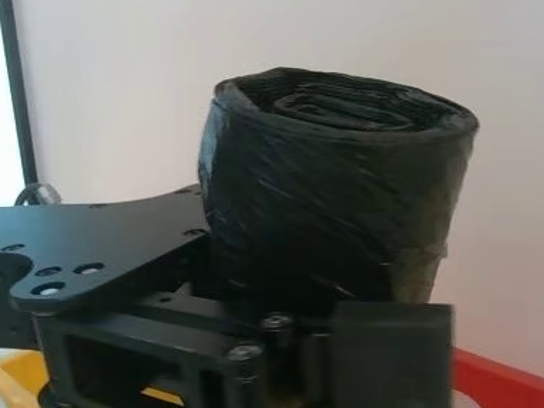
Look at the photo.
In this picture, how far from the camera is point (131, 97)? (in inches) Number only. 27.0
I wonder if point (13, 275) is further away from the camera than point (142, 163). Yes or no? no
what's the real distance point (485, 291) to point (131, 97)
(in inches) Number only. 18.3
